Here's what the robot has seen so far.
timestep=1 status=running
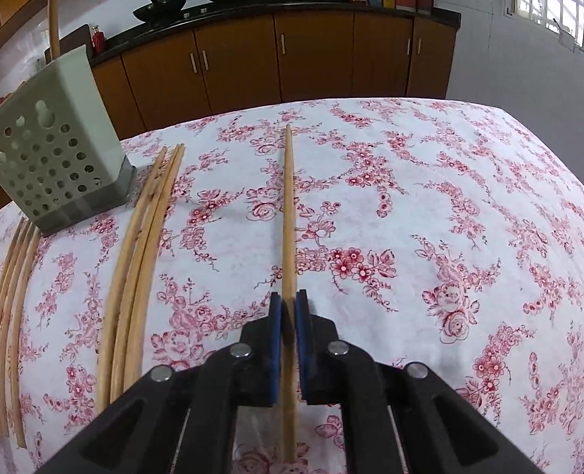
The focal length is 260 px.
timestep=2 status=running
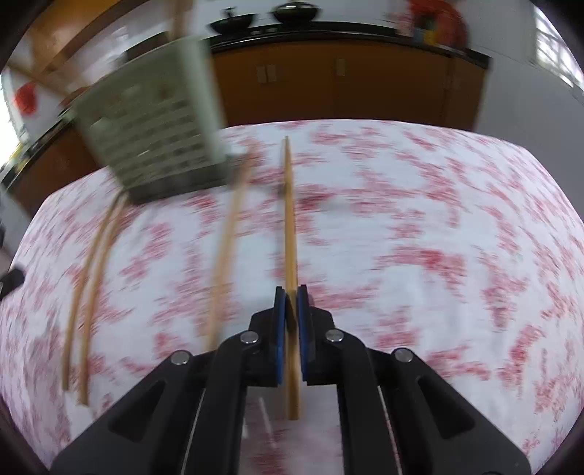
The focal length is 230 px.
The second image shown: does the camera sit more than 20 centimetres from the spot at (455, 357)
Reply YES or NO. NO
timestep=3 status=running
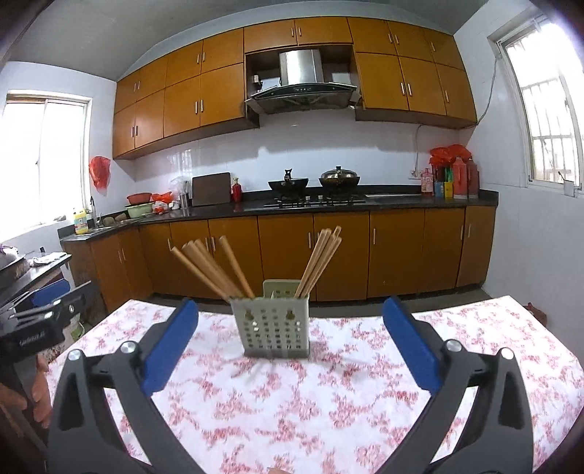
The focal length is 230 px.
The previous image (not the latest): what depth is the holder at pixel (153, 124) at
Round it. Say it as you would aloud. fourteen centimetres
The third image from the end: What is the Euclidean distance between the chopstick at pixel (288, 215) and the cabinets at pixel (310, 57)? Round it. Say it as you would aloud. one hundred thirty centimetres
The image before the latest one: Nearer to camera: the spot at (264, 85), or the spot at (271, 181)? the spot at (271, 181)
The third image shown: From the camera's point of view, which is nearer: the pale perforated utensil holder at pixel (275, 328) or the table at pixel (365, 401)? the table
